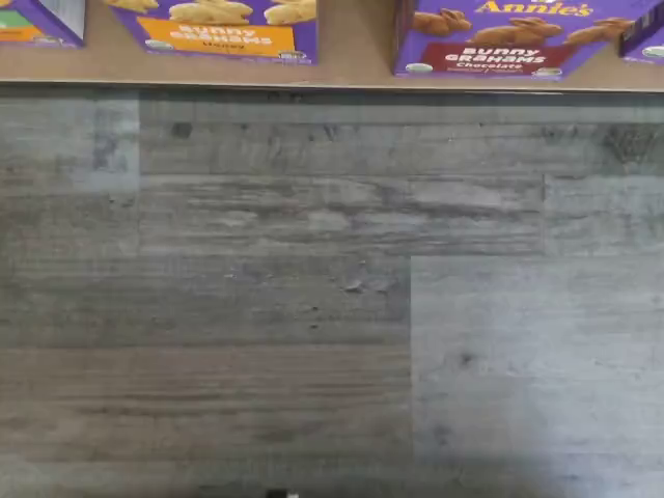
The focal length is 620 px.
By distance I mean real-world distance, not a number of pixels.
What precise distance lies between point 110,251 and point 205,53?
201 mm

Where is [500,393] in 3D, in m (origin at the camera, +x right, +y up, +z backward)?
(0.147, -0.123, -0.579)

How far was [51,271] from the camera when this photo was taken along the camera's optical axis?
0.567 meters

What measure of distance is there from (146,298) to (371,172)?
0.236 metres

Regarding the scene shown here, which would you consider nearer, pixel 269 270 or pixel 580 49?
pixel 580 49

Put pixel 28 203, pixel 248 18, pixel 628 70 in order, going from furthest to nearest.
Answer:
pixel 28 203, pixel 628 70, pixel 248 18

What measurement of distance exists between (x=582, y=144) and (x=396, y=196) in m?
0.179

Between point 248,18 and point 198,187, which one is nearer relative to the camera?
point 248,18

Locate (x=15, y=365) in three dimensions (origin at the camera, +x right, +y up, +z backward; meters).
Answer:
(-0.292, -0.094, -0.565)

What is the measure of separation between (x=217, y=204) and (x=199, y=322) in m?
0.108

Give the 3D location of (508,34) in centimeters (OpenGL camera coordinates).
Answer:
(10.9, 14.7, -41.1)

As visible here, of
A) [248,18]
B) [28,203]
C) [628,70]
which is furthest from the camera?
[28,203]

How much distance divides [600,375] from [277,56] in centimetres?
40.3

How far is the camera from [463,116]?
582 mm

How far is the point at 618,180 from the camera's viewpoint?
1.920ft

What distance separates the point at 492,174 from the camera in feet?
1.908

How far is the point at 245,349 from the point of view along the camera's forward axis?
572mm

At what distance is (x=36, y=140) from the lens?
568 millimetres

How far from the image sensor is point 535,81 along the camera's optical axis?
508mm

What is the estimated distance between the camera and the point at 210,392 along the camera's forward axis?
1.871 ft

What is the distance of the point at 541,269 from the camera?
58.2 centimetres

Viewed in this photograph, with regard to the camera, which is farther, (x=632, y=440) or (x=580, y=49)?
(x=632, y=440)

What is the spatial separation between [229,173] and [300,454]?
265 mm
